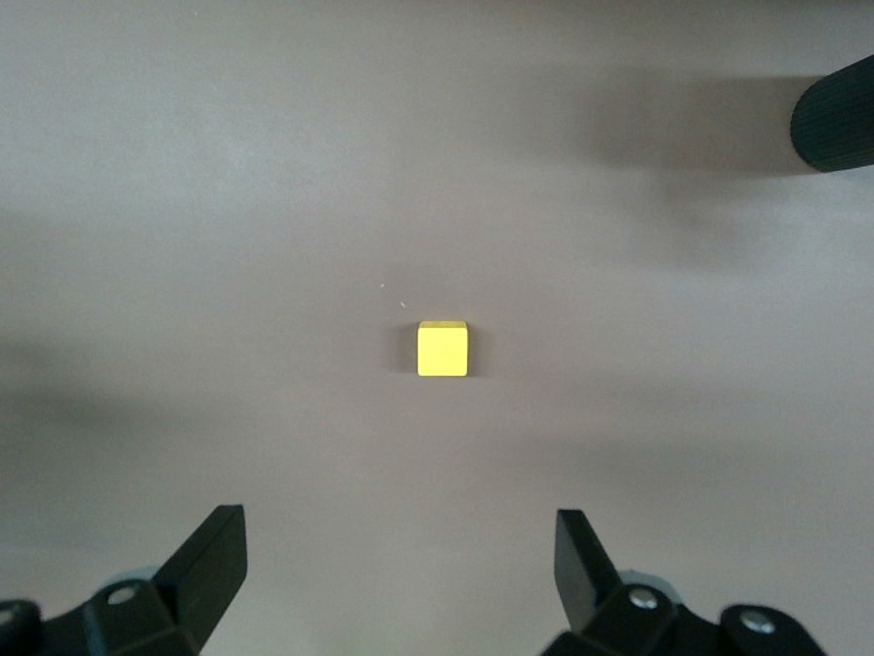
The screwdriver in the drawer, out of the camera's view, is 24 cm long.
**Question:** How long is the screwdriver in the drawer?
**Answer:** 24 cm long

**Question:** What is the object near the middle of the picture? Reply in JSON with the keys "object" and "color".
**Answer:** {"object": "block", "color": "yellow"}

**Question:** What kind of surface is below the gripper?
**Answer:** It is a plain, smooth grey surface.

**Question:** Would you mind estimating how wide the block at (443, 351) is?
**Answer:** 49 millimetres.

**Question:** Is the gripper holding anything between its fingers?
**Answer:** No, the gripper's fingers are open and not holding anything.

